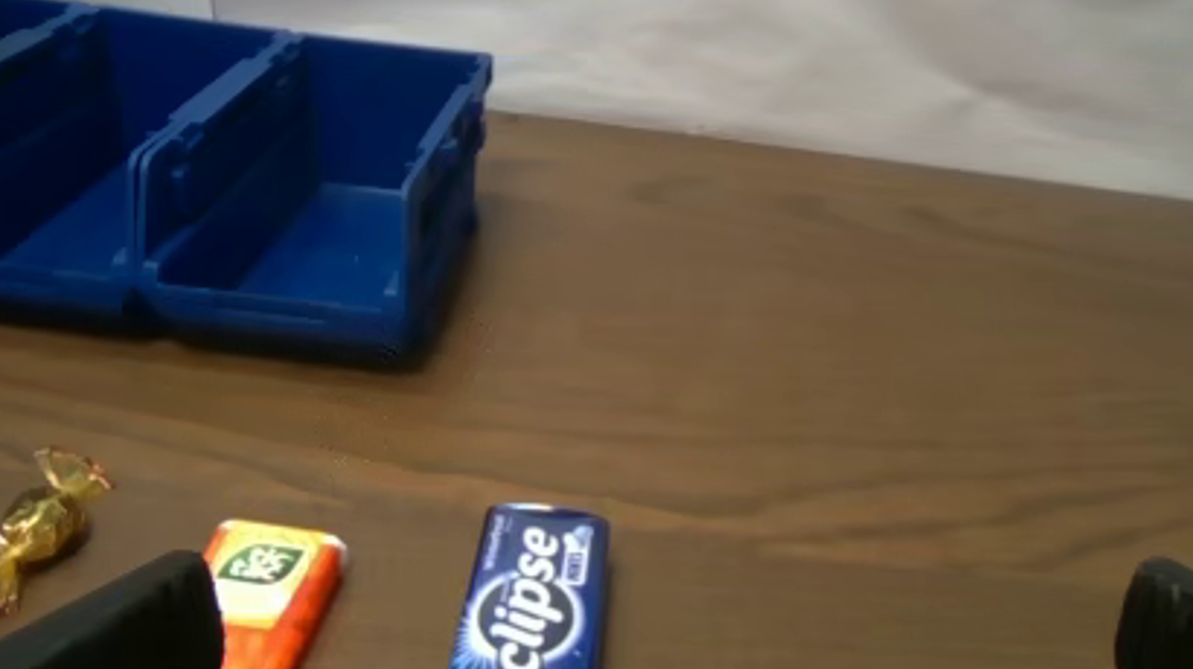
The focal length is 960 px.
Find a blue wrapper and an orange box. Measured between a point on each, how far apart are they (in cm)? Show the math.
Blue wrapper: at (528, 638), depth ≈ 25.3 cm
Orange box: at (304, 568), depth ≈ 27.0 cm
Difference across the image ≈ 6.8 cm
Depth difference = 27.0 - 25.3 = 1.7 cm
Distance = sqrt(difference across the image^2 + depth difference^2) = sqrt(6.8^2 + 1.7^2) = 7.0 cm
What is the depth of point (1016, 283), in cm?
51.0
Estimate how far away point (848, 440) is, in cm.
38.0
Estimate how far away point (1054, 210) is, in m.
0.599
